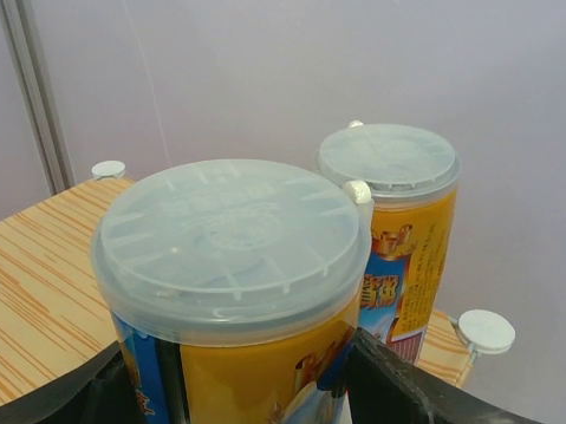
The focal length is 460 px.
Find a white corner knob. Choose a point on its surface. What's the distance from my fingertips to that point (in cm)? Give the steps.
Where the fingertips would meet: at (250, 337), depth ≈ 14.9 cm
White corner knob: at (485, 331), depth ≈ 30.6 cm
Ahead = object depth − fingertip depth = 30.6 − 14.9 = 15.7 cm
Right of the fingertips ≈ 15.5 cm
Down from the fingertips ≈ 1.6 cm
Straight-line distance = √(ahead² + right² + down²) = √(15.7² + 15.5² + 1.6²) = 22.1 cm
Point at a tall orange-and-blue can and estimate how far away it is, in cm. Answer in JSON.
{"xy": [238, 382], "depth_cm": 10.1}
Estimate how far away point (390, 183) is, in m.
0.190
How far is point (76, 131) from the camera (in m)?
0.650
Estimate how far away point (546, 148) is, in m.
0.342
